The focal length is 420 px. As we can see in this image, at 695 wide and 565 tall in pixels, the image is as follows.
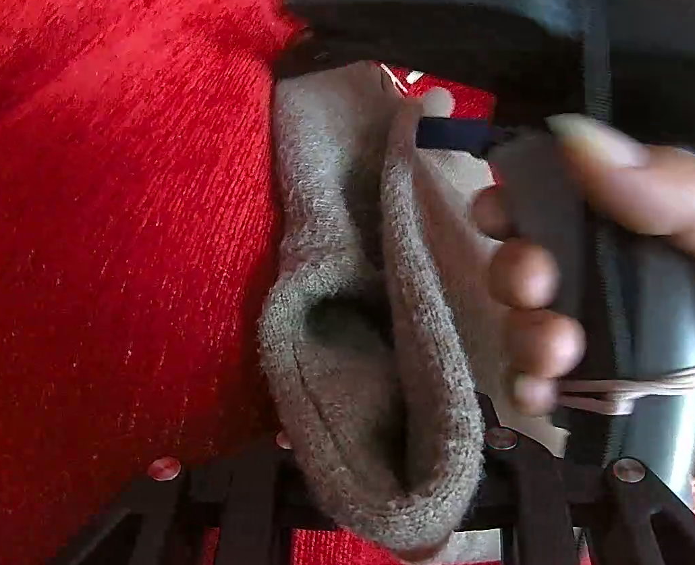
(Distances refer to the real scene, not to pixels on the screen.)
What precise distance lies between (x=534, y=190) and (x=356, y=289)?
5.4cm

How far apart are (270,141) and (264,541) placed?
0.436 feet

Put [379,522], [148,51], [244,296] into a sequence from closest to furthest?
[379,522] < [244,296] < [148,51]

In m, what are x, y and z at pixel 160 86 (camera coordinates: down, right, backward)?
(-0.070, -0.072, -0.131)

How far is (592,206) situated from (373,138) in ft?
0.307

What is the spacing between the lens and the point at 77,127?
0.342 feet

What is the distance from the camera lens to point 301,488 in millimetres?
75

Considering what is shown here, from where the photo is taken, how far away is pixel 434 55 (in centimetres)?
10.6

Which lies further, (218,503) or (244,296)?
(244,296)

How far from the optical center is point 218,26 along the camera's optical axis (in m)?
0.169

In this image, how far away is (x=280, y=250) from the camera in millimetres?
127

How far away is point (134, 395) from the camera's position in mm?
85

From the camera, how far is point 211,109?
0.140m

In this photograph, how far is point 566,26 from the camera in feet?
0.231

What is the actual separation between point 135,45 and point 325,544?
19.0 cm

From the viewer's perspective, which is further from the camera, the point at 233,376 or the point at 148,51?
the point at 148,51

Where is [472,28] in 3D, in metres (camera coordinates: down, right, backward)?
(-0.063, 0.030, -0.086)
